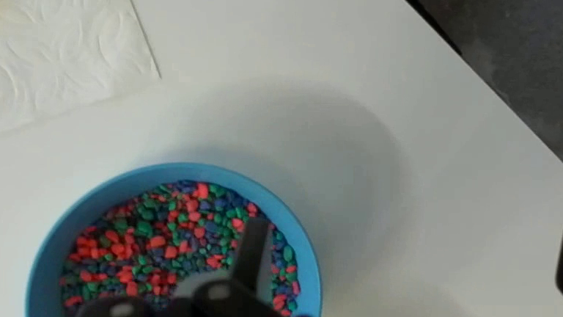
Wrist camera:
What's the camera depth reading for pixel x=77, y=210?
31.6 cm

What's the camera depth reading for pixel x=265, y=92?
39.1 cm

What's the camera depth reading for pixel x=561, y=308?
44.5 cm

What's the camera depth reading for pixel x=285, y=63?
39.2 cm

What's the camera depth reading for pixel x=498, y=233?
43.0 cm

What's the camera depth reading for pixel x=191, y=296?
11.5 cm

